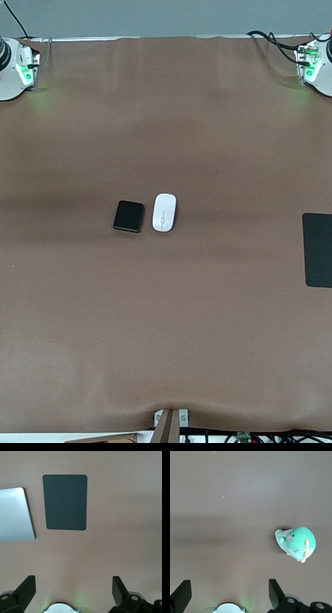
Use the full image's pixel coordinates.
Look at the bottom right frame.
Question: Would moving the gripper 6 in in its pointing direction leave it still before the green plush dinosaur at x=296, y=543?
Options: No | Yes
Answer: Yes

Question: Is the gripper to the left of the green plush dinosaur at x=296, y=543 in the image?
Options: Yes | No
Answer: Yes

